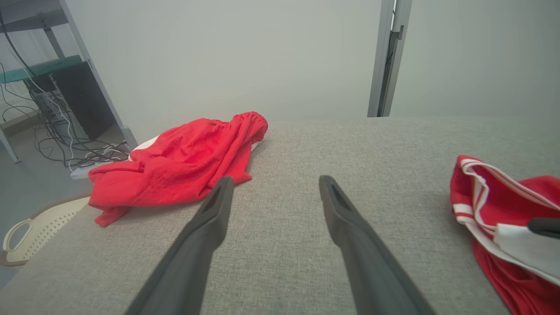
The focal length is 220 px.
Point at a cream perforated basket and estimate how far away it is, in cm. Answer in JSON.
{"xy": [51, 218], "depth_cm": 64.5}
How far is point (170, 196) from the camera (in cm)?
23.5
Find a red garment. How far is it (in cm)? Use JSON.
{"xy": [199, 152], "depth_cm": 28.5}
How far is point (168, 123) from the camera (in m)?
0.829
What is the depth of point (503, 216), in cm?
16.9
